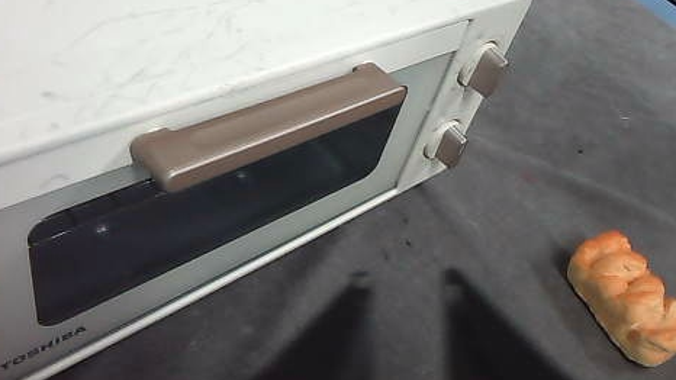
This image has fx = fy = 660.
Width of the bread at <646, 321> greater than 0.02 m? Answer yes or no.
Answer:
Yes
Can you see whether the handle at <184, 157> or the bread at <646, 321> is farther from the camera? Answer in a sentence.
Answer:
The farther one is the bread.
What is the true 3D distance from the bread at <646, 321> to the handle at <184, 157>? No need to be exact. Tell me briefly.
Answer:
~0.37 m
